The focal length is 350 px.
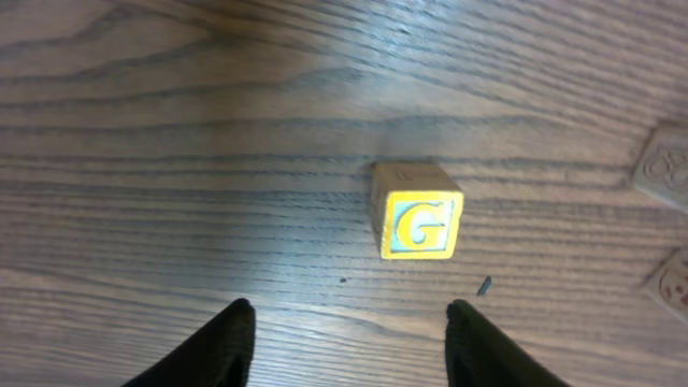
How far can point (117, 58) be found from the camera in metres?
0.127

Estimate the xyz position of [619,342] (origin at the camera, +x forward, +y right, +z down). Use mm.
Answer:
(220, 175, 94)

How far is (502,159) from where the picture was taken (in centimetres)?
15.8

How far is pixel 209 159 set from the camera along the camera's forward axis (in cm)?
14.6

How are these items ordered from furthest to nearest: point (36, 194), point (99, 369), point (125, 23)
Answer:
point (99, 369), point (36, 194), point (125, 23)

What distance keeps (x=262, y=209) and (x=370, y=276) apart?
0.214 feet

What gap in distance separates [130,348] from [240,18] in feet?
0.582

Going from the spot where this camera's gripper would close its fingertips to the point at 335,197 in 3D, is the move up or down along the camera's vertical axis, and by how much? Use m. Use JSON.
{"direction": "up", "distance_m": 0.033}

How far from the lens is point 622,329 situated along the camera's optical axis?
0.215 meters

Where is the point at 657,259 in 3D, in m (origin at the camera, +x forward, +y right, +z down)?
(0.192, 0.174, 0.036)

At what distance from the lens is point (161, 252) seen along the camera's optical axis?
0.163m

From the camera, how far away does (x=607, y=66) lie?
0.144 m

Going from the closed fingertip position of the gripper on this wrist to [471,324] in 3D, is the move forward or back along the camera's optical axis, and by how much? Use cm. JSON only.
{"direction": "back", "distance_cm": 1.8}

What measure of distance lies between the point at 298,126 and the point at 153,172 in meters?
0.065

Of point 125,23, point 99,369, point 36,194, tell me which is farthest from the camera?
point 99,369

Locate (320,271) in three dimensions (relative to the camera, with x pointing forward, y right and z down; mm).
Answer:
(176, -12, 38)

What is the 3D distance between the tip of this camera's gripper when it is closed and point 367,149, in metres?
0.077

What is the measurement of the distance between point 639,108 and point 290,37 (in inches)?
6.04

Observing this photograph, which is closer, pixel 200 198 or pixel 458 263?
pixel 200 198

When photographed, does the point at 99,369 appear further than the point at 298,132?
Yes

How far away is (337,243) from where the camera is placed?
169 millimetres

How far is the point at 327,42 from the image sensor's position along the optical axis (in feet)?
0.429

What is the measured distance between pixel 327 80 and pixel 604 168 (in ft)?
0.450

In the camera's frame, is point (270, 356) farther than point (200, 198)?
Yes

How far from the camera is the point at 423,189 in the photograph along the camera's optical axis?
0.413ft

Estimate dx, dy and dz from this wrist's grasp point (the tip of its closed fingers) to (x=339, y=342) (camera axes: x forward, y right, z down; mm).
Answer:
(103, -2, 50)

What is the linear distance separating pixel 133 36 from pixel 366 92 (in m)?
0.087
